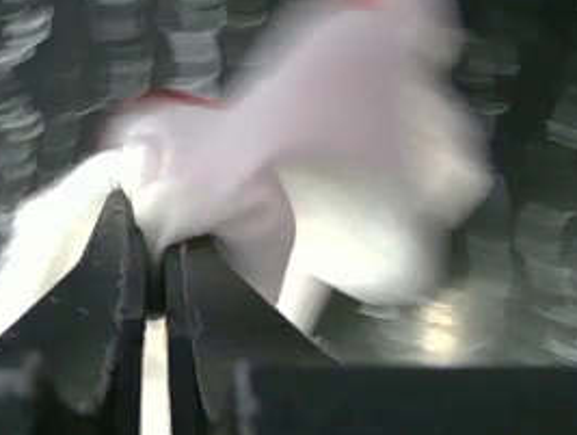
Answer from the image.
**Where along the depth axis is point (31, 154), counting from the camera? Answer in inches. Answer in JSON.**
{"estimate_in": 23.6}

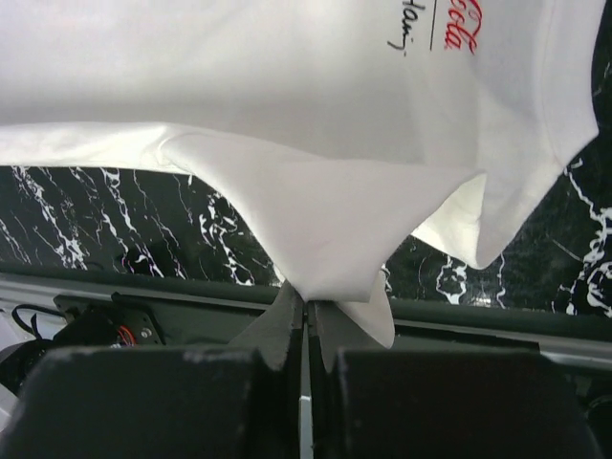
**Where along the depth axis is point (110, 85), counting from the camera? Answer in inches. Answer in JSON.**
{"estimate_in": 13.3}

